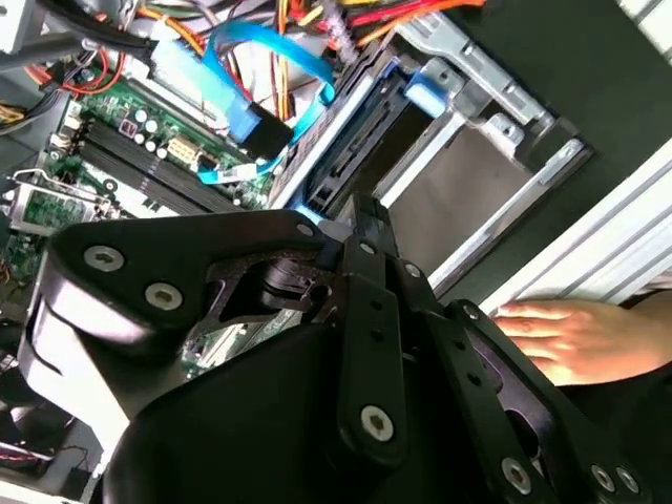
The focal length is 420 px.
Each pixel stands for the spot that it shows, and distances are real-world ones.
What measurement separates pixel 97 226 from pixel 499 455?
8.3 cm

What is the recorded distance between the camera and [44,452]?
0.963 feet

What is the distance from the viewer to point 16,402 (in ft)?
1.004

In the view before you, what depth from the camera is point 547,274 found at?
406 millimetres

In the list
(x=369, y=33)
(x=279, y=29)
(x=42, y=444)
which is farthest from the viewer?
(x=42, y=444)

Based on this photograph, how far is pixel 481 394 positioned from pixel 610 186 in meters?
0.131

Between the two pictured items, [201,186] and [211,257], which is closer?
[211,257]

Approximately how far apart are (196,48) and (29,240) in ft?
0.809

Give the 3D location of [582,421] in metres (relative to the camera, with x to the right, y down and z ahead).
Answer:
(0.057, 0.040, 0.095)

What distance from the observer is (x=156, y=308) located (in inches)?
2.71

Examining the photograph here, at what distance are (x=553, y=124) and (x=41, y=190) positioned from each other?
0.342 metres

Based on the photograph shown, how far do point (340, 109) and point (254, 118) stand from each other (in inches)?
3.08

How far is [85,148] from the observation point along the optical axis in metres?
0.310

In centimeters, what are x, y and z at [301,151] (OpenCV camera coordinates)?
(-1.7, -5.1, 21.7)

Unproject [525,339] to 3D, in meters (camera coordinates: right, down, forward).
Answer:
(0.191, 0.090, 0.413)

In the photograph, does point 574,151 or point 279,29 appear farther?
point 279,29

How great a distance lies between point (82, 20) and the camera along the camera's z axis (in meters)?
0.215

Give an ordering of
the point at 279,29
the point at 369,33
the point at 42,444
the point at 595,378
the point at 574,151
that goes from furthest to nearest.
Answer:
the point at 595,378, the point at 42,444, the point at 279,29, the point at 574,151, the point at 369,33

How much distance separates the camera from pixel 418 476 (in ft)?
0.223

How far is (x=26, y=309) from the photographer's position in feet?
1.222

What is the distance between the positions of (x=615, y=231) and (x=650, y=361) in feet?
0.448

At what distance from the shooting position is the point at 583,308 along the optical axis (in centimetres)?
41.3

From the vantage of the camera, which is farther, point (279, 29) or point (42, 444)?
point (42, 444)
